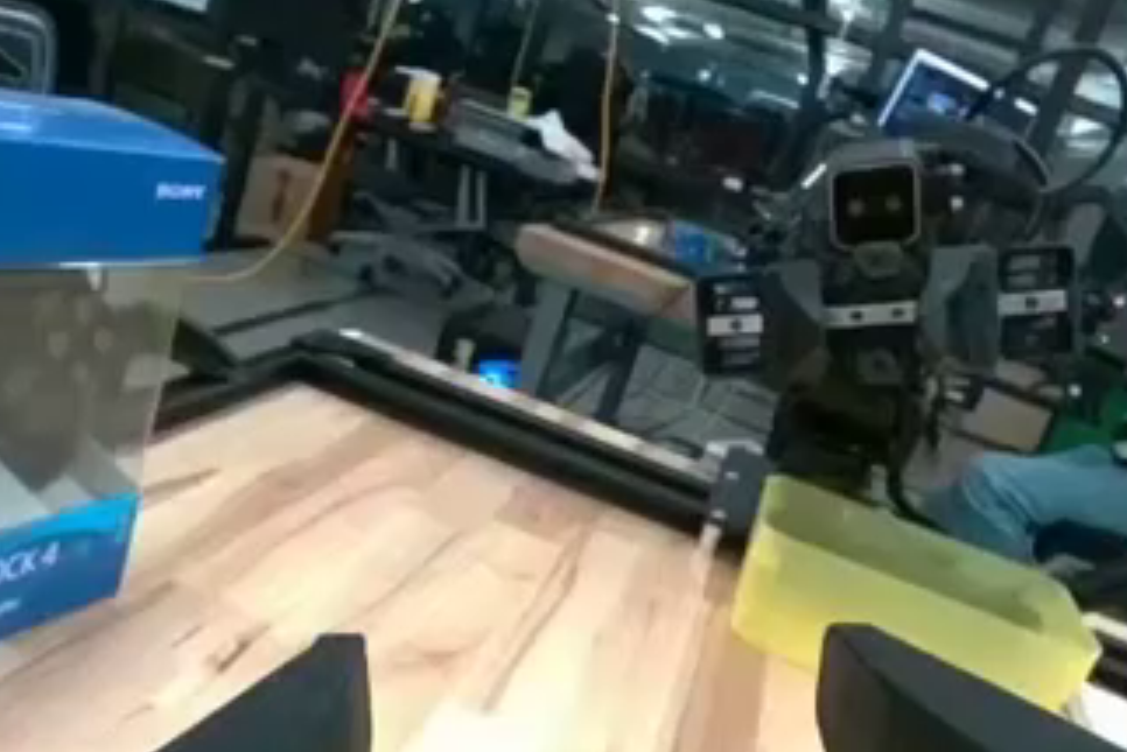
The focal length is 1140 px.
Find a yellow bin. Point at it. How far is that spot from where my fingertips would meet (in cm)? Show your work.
Where the fingertips would meet: at (596, 681), depth ≈ 11.0 cm
Yellow bin: at (841, 564), depth ≈ 58.8 cm
Forward = object depth - fingertip depth = 58.8 - 11.0 = 47.8 cm
Right of the fingertips ≈ 17.2 cm
Down from the fingertips ≈ 2.3 cm
Straight-line distance = √(forward² + right² + down²) = √(47.8² + 17.2² + 2.3²) = 50.9 cm
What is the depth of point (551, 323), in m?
2.066
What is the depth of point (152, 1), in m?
4.604
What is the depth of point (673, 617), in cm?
62.0
